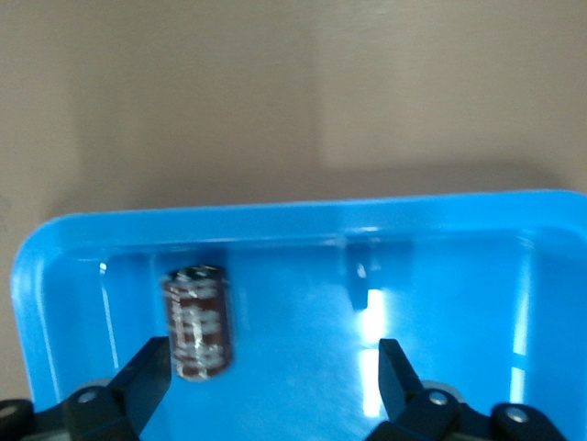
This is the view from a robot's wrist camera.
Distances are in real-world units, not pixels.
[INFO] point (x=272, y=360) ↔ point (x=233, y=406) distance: 0.036 m.
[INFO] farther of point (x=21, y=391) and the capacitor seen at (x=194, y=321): Point (x=21, y=391).
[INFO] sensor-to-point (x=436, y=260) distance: 0.172 m.
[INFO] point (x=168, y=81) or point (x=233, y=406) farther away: Point (x=233, y=406).
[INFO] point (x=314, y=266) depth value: 0.176 m.
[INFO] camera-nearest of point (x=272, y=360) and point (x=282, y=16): Point (x=282, y=16).
